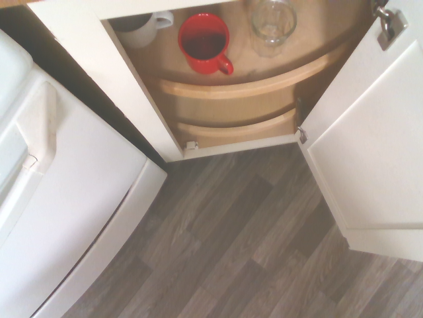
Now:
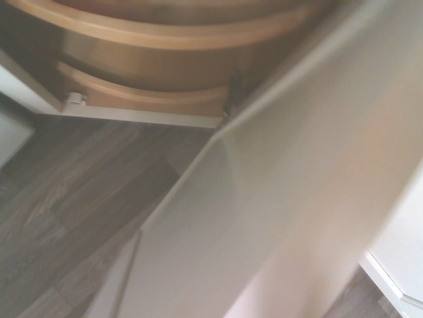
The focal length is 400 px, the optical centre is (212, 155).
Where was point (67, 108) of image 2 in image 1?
[186, 154]
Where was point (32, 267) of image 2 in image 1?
[183, 275]
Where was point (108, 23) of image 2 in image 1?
[226, 88]
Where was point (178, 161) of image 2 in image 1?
[269, 175]
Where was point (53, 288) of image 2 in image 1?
[201, 287]
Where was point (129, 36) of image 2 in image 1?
[239, 92]
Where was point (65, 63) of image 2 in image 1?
[182, 123]
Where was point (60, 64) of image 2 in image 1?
[179, 124]
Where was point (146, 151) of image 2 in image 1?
[243, 173]
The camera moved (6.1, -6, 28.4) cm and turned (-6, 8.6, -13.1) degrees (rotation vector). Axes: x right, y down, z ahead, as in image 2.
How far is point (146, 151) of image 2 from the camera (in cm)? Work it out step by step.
In image 1: (243, 173)
Lens distortion: small
Corrected for the turn = (243, 173) rotated by (6, -8.6, 13.1) degrees = (183, 131)
Shift in x = 183 - 146 = 37 px
Pixels from centre = 183 - 212 = -29 px
Depth = (focal length · move right - pixels from centre · move ahead) / shift = (400 · 6.1 - (-29) · 28.4) / 37 = (2440 - (-823.6)) / 37 = 3263.6 / 37 = 88.2 cm
